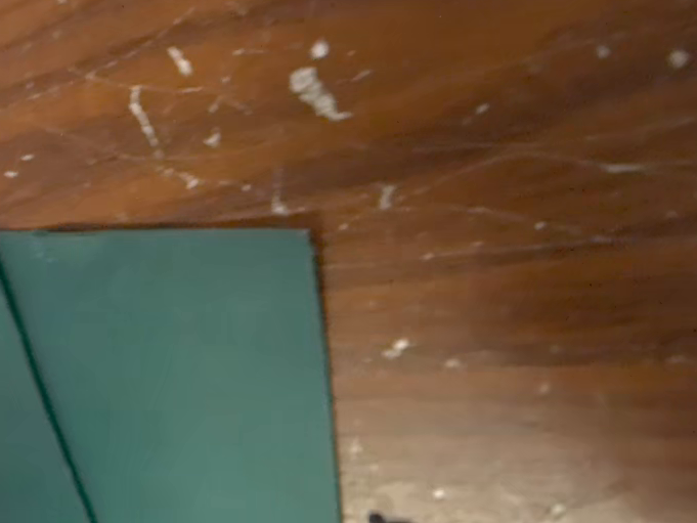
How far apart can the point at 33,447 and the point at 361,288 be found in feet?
0.355

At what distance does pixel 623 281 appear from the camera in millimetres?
136

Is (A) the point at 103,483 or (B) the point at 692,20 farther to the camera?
(A) the point at 103,483

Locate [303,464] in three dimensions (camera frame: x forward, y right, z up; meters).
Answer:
(0.160, -0.012, -0.041)

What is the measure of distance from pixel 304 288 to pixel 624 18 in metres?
0.075

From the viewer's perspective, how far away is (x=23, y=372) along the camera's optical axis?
18.4 centimetres

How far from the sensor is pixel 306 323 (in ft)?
0.507

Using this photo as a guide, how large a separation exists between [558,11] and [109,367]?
0.127 meters

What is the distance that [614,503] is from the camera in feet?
0.465

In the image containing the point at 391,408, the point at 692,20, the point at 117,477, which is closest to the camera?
the point at 692,20

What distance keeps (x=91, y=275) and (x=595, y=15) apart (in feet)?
0.406

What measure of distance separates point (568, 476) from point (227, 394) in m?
0.069

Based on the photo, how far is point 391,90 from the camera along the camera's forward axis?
0.143 meters

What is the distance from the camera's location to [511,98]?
13.7 cm

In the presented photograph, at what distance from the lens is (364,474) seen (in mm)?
156

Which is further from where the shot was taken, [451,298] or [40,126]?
[40,126]

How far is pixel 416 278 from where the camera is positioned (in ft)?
0.484

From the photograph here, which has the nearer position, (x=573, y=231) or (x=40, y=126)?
(x=573, y=231)

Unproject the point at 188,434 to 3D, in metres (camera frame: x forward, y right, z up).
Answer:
(0.169, -0.040, -0.039)

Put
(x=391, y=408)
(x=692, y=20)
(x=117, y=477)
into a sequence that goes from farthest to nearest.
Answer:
(x=117, y=477)
(x=391, y=408)
(x=692, y=20)

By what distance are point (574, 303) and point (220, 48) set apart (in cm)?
8.6

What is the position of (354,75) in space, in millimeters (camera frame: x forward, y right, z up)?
(144, 1, 36)

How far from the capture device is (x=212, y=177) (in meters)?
0.158
